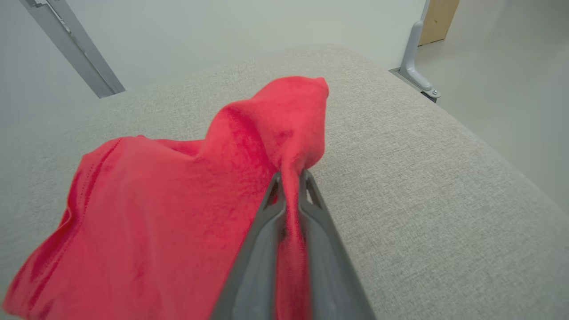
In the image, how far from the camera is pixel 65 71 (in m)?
0.513

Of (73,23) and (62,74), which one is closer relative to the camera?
(73,23)

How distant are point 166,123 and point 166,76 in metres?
0.433

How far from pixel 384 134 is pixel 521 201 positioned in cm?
12.0

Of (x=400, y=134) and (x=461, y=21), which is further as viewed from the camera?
(x=461, y=21)

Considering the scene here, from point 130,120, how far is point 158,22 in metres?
0.386

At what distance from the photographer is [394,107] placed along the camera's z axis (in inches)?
9.90

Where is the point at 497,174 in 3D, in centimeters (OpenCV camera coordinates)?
(18.5, 1.3, 18.5)

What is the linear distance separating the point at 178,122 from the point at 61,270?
17.0cm

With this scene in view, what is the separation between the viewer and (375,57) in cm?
77.9

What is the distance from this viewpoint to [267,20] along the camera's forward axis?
0.586 meters

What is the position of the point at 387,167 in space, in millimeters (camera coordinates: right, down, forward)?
(93, 8, 197)

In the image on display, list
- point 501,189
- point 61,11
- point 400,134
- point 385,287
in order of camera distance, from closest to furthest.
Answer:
point 385,287
point 501,189
point 400,134
point 61,11

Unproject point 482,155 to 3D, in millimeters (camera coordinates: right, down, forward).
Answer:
(184, -3, 198)

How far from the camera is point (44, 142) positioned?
0.845 feet

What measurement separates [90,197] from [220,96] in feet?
0.595

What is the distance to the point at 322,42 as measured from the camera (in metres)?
0.671

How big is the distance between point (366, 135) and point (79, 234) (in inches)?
9.86

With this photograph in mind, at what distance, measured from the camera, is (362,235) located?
16.2cm

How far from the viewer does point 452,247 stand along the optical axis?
15.1 cm

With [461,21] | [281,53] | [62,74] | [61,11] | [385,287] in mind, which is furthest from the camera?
[461,21]

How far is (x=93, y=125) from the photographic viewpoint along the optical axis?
0.270m

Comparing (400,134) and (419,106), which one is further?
(419,106)
